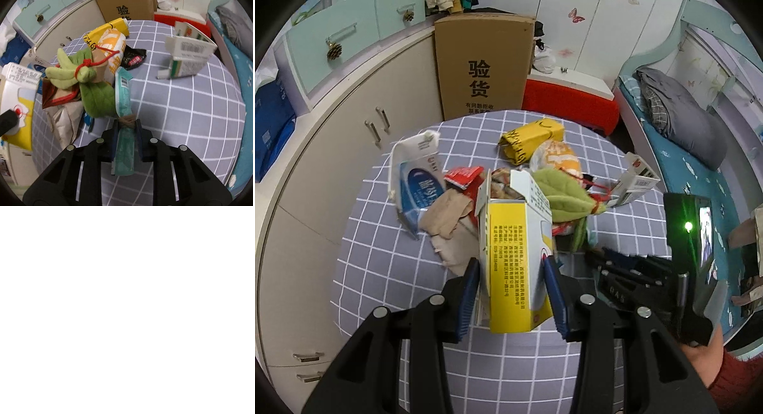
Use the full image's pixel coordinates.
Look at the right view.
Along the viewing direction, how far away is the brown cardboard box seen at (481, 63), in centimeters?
70.8 centimeters

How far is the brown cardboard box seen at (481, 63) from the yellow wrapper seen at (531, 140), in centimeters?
75.8 centimeters

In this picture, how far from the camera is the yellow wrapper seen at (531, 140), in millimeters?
259 millimeters

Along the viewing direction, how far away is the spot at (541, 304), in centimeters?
10.4 centimeters

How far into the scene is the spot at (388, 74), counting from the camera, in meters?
0.426 meters

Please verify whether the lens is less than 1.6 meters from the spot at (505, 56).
yes

